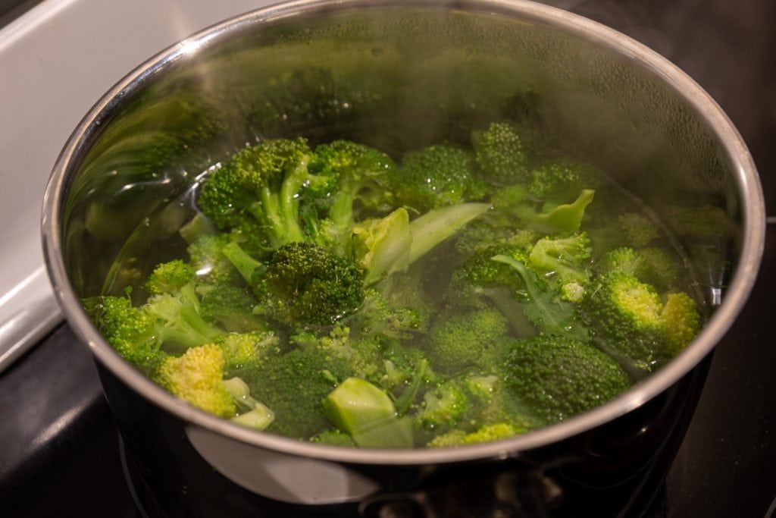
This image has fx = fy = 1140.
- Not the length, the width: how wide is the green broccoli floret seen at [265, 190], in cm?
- 4.4 centimetres
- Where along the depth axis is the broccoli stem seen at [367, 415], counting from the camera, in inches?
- 11.8 inches
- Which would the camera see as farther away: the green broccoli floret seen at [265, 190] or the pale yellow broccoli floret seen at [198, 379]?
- the green broccoli floret
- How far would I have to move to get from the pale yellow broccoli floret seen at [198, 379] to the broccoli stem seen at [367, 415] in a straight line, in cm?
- 4.7 centimetres
